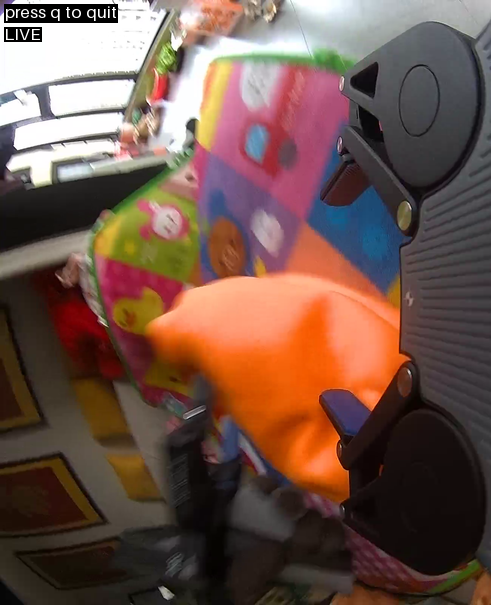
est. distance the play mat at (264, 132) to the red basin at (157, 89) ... 2362 mm
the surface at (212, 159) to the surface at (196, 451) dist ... 346 mm
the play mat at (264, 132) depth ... 257 mm
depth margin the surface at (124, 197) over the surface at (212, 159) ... 706 mm
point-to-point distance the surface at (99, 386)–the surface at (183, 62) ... 2265 mm
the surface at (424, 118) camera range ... 42 mm
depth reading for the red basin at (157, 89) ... 1783 mm
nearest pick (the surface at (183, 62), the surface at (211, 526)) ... The surface at (211, 526)
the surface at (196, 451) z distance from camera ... 157 mm
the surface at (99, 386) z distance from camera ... 1269 mm
